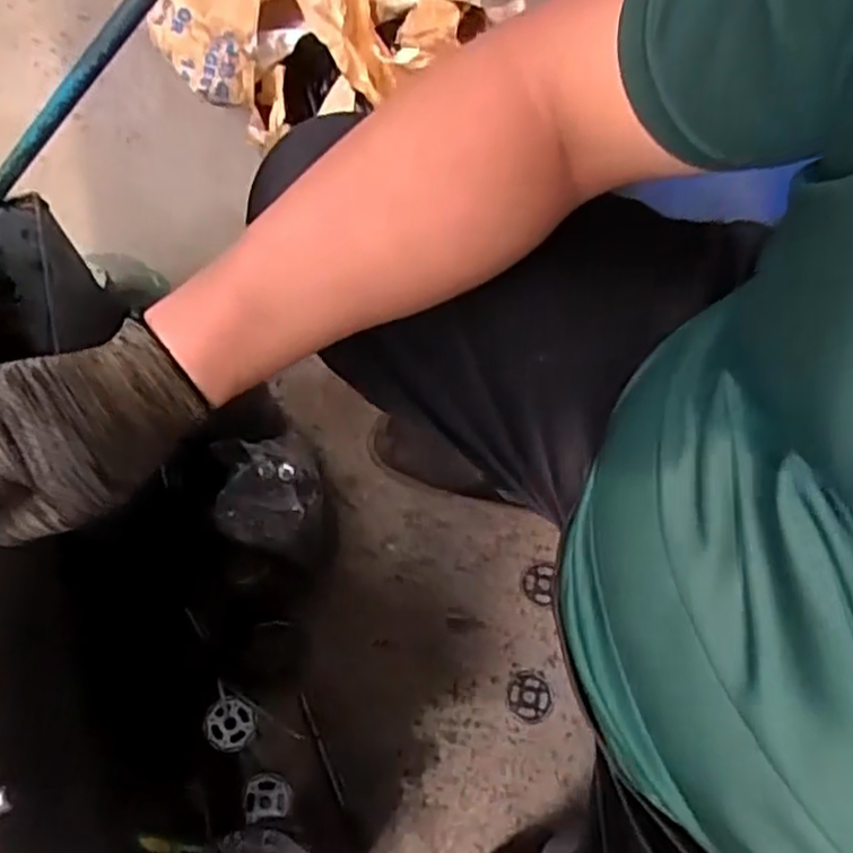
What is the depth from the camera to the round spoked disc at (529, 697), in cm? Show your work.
Opposite edges: (529, 669), (530, 724)
Actual span across the line of sight ≈ 5.6 cm
Span in pixels = sqrt((530 - 529)^2 + (724 - 669)^2) = 55 px
Focal length ≈ 790 px
Distance from the camera = focal length * actual span / span in pixels = 790 * 5.6 / 55 = 80.4 cm
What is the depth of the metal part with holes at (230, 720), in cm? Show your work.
Opposite edges: (229, 695), (229, 753)
Actual span across the line of sight ≈ 5.8 cm
Span in pixels = 753 - 695 = 58 px
Distance from the camera = focal length * actual span / span in pixels = 790 * 5.8 / 58 = 79.0 cm
